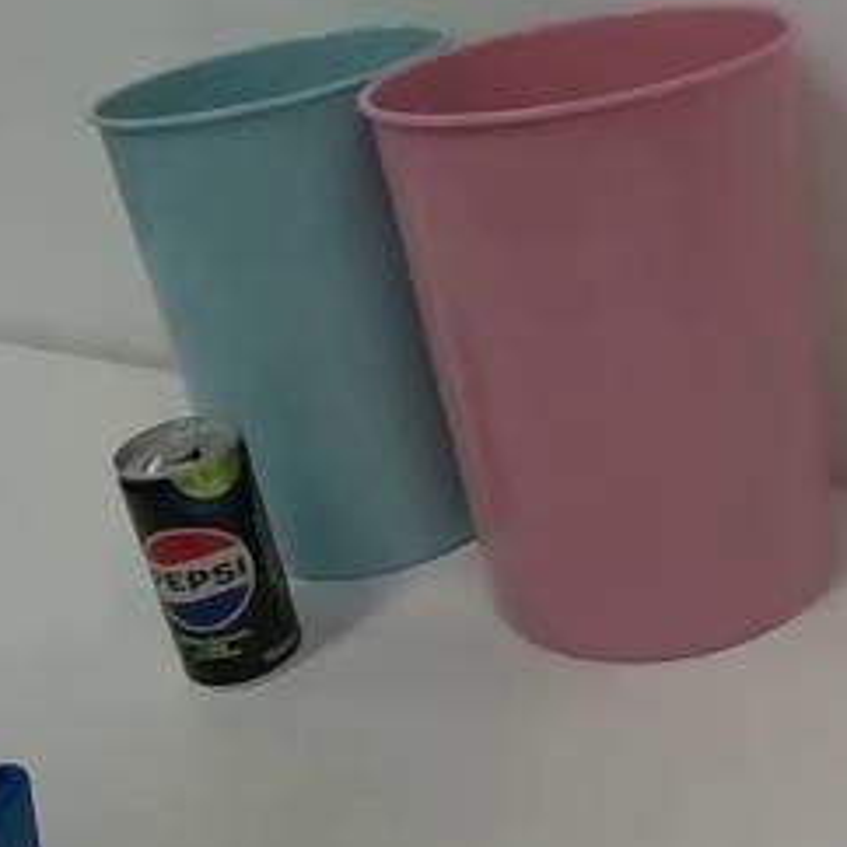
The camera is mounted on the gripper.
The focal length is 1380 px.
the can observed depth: 54.2 centimeters.
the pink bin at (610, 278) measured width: 14.1 centimeters.
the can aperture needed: 5.0 centimeters.
